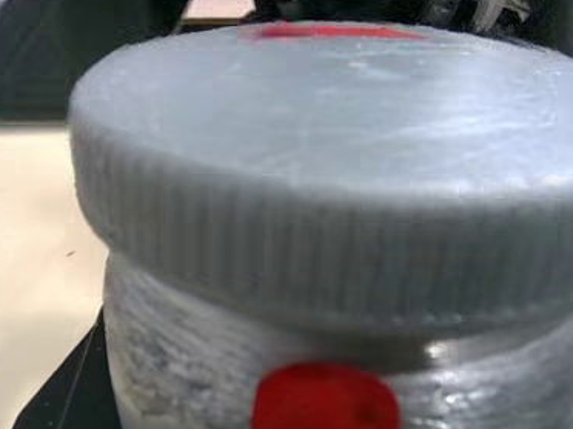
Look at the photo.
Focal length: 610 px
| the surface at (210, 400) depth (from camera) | 56 mm |
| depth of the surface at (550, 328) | 59 mm |
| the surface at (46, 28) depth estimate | 83 mm |
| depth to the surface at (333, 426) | 57 mm |
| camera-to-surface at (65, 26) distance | 86 mm |
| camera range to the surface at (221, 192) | 54 mm |
